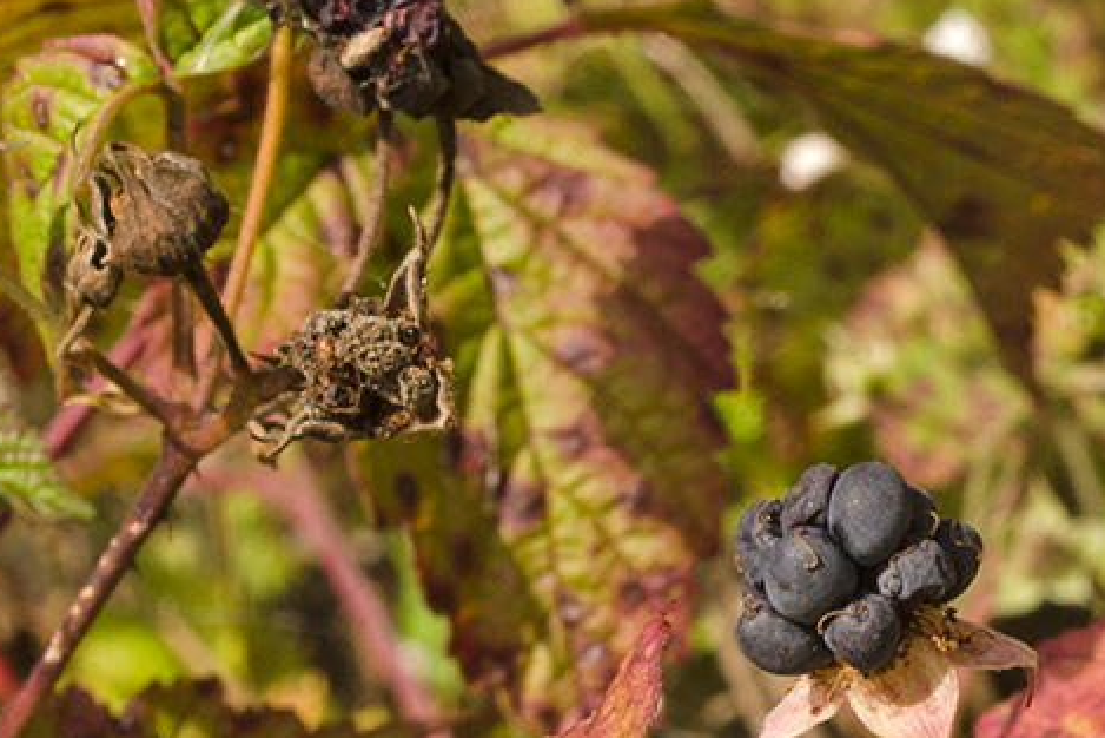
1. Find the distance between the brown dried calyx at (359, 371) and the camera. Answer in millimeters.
About 166 mm.
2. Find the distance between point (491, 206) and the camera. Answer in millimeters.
About 224 mm.
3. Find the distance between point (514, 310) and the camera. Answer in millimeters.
About 223 mm.
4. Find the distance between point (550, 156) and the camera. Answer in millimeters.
About 225 mm.
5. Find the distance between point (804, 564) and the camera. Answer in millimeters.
About 154 mm.
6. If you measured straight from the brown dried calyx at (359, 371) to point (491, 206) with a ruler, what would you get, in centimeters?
About 6.0 cm.
